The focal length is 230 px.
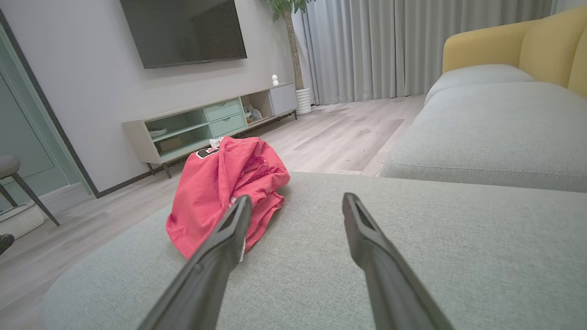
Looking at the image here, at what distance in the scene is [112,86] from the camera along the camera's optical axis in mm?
1715

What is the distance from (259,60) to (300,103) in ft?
2.541

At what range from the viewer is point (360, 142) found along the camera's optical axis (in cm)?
176.3

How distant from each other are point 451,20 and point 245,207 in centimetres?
370.7

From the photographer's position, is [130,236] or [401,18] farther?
[401,18]

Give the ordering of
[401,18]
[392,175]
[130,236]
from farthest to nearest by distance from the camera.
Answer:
[401,18] > [392,175] > [130,236]

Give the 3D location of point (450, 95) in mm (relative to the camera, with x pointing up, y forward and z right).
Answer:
(409, 1026, 723)

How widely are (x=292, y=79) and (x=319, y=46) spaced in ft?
2.426

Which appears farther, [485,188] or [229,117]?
[229,117]

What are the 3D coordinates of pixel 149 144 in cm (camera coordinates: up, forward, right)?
(30.3, 173.7, -111.9)

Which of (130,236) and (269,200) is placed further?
(130,236)

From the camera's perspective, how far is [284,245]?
0.290m

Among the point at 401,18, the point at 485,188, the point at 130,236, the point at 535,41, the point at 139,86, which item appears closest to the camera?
the point at 485,188

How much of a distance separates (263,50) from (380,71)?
1.685 metres

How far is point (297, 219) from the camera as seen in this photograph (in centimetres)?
33.6

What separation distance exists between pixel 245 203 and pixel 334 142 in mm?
1863

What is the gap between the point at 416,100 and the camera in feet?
9.127

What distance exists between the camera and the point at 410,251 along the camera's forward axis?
0.238 m

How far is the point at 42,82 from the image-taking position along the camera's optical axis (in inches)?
54.70

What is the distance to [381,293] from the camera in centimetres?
6.4

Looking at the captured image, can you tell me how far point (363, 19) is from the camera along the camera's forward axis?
10.106ft

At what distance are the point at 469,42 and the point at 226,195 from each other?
2775mm

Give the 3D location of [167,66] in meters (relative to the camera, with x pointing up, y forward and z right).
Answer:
(1.041, 1.972, -1.120)
